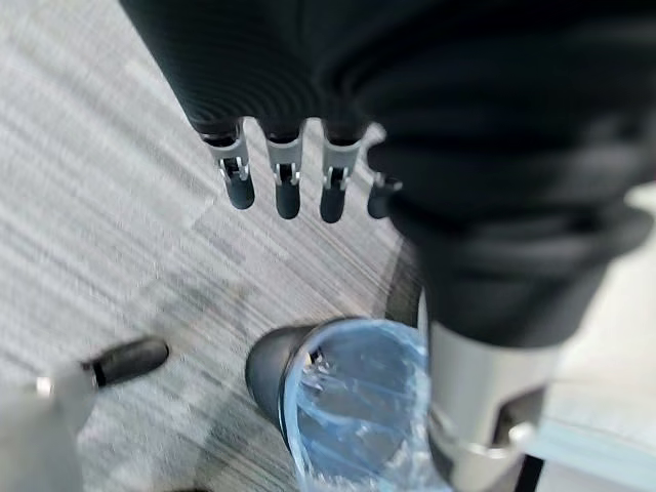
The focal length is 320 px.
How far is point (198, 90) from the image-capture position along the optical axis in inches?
3.15

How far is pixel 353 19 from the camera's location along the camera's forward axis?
0.053 meters

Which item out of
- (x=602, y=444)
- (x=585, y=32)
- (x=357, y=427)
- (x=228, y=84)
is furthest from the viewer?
(x=357, y=427)

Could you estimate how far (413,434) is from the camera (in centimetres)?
45.1

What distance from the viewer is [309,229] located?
0.650 m

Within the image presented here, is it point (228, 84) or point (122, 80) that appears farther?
point (122, 80)

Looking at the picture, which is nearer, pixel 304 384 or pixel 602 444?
pixel 602 444

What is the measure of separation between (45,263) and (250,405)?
0.392m

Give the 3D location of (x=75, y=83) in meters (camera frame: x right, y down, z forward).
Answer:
(-0.423, -0.296, 0.521)

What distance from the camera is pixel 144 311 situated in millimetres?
528

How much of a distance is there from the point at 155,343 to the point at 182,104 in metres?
0.530

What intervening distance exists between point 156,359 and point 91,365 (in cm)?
9.0

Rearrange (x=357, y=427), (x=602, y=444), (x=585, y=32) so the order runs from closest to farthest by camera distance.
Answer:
(x=585, y=32), (x=602, y=444), (x=357, y=427)

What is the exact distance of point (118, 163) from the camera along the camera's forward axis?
1.750ft

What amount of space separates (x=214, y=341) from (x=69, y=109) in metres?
0.445

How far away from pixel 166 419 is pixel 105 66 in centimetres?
60.0

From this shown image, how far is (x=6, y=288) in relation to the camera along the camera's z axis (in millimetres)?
462

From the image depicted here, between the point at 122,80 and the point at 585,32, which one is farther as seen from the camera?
the point at 122,80

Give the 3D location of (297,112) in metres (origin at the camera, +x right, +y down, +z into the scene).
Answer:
(-0.010, -0.040, 0.084)

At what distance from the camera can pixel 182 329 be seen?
0.546 meters

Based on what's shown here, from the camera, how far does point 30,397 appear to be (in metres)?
0.313

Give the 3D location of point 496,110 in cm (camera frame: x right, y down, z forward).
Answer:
(2.3, -2.2, 4.6)

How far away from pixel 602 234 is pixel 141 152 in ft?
2.129
